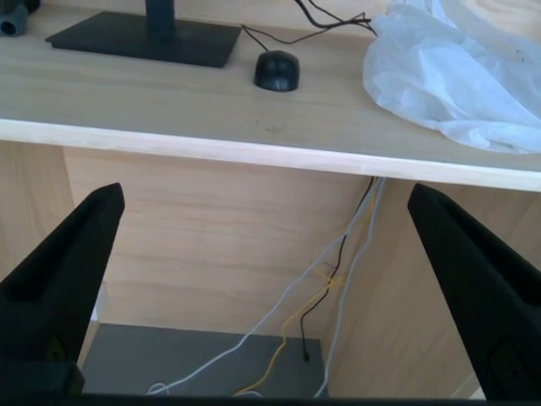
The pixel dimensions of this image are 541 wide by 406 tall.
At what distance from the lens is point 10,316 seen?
69mm

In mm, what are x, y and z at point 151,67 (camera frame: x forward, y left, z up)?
(435, 144, 163)

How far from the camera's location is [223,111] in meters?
0.36

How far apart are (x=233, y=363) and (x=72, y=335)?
112.8 cm

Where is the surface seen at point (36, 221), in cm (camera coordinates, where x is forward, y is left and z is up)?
(73.6, 49.2, -3.9)

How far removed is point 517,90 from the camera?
33.3 centimetres

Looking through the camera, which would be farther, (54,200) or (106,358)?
(106,358)

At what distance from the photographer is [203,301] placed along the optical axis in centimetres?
110.9

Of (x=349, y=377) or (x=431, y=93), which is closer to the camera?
(x=431, y=93)

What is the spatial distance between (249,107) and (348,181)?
1.806ft

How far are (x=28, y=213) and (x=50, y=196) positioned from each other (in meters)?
0.08

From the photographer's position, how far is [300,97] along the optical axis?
409mm

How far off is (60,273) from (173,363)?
113.5cm

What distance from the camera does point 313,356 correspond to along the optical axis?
1.16 meters

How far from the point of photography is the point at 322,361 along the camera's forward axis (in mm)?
1159

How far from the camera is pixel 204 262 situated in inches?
40.11

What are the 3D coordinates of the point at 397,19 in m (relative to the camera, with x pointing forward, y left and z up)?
(0.410, -0.135, 0.197)

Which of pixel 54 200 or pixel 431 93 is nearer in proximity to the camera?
pixel 431 93

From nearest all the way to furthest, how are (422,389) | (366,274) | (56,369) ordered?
(56,369) → (422,389) → (366,274)

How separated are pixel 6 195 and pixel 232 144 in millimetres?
549

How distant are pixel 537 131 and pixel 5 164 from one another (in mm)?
757

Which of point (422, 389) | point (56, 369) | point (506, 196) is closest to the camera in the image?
point (56, 369)

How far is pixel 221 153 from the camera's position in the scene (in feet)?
1.05
